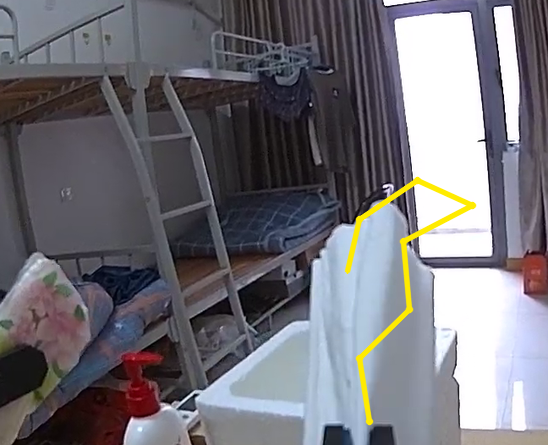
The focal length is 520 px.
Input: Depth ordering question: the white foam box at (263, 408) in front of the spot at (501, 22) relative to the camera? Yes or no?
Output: yes
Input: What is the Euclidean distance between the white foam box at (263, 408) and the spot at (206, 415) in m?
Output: about 0.05 m
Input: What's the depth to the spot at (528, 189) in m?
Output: about 3.31 m
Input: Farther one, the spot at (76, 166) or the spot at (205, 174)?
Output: the spot at (76, 166)
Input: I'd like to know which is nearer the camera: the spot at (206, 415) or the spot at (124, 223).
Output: the spot at (206, 415)
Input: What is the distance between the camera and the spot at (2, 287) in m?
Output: about 2.45 m
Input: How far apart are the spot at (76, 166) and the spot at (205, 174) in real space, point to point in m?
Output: about 1.19 m
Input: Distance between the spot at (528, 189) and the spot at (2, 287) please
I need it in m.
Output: about 3.35 m
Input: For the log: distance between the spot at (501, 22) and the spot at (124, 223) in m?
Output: about 2.97 m
